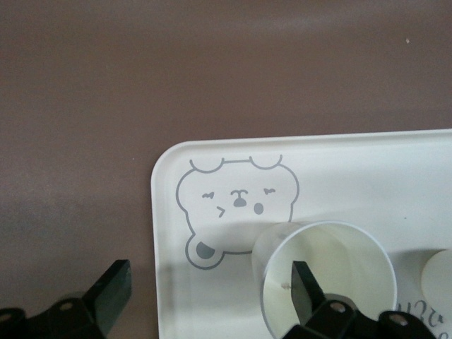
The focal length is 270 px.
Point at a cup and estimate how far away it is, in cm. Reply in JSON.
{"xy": [350, 265], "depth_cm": 20.4}
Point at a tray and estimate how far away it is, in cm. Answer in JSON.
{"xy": [220, 191], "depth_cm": 22.7}
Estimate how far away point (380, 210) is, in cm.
23.9
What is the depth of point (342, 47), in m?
0.250
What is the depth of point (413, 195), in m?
0.242
